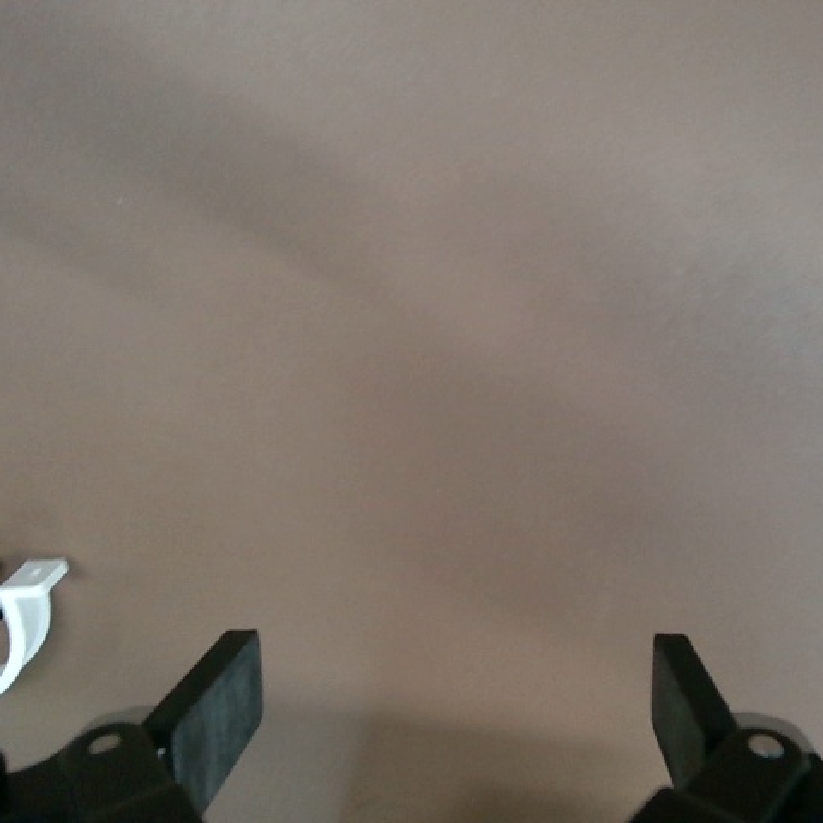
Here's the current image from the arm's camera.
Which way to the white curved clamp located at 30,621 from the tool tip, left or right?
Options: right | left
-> left
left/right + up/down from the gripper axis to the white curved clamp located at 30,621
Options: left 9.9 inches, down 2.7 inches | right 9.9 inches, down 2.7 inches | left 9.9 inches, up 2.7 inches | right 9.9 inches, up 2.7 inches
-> left 9.9 inches, down 2.7 inches
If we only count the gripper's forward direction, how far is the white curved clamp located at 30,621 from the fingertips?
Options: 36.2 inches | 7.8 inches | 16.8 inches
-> 7.8 inches
